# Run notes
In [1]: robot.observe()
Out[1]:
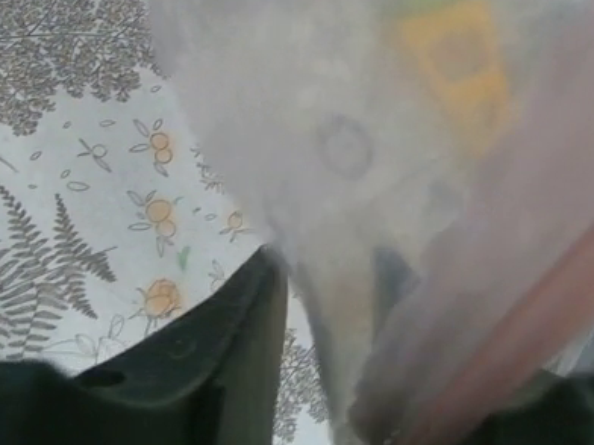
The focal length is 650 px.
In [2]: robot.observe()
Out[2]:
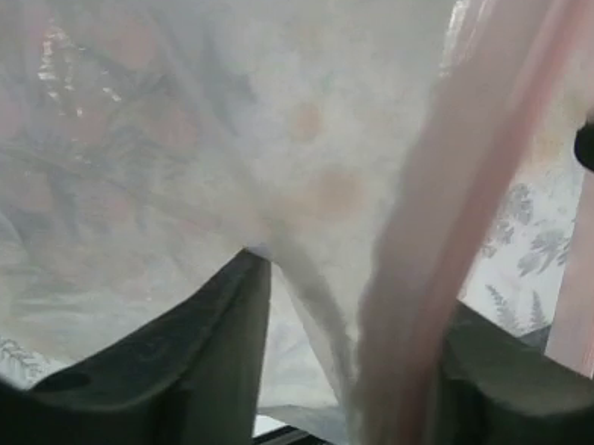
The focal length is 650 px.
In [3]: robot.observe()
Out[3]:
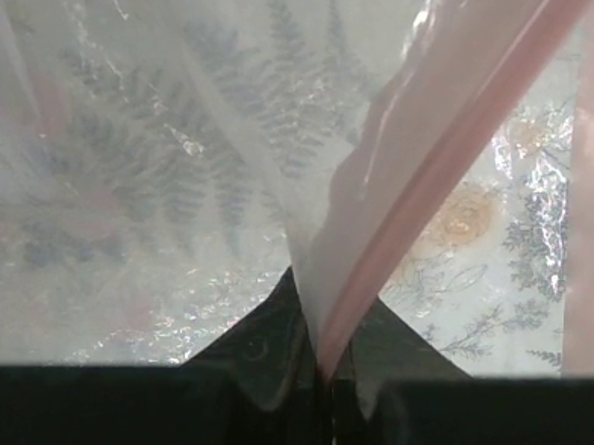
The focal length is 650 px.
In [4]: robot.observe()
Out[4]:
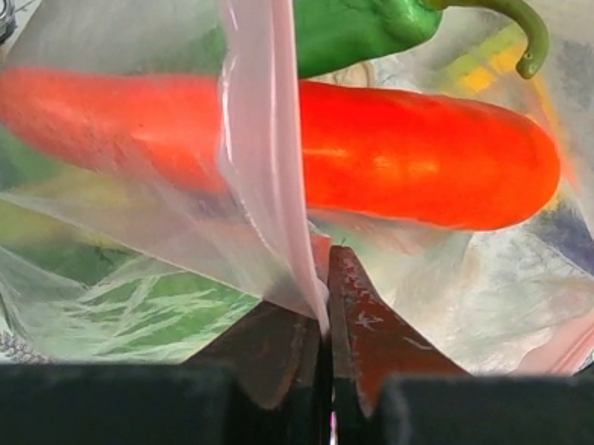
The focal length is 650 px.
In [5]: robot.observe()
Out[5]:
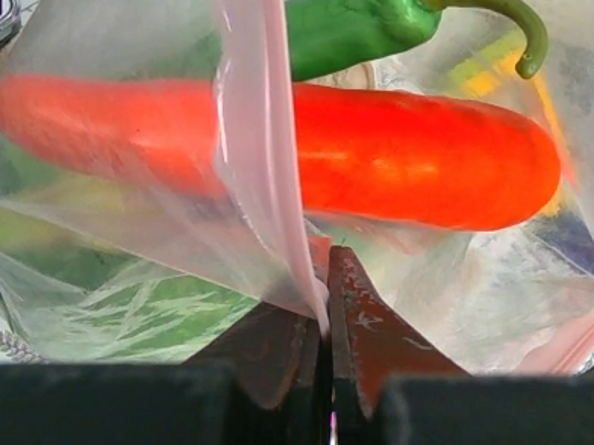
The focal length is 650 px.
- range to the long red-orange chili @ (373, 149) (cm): 14.2
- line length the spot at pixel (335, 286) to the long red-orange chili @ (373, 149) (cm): 3.9
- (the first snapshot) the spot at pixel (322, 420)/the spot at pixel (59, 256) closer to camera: spot at pixel (59, 256)
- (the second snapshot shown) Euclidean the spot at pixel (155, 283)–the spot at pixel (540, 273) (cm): 20.6
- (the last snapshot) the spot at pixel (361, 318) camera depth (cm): 10.0
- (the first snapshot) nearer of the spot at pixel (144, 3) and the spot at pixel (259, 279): spot at pixel (259, 279)
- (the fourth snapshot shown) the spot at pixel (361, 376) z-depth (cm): 7.8
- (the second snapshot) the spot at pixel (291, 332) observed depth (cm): 35.2
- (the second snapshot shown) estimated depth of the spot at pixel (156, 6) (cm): 30.3
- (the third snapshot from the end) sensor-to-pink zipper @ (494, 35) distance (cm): 24.7
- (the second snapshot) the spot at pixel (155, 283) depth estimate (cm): 33.9
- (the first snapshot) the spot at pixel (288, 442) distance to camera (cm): 35.7
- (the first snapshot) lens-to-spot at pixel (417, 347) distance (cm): 9.0
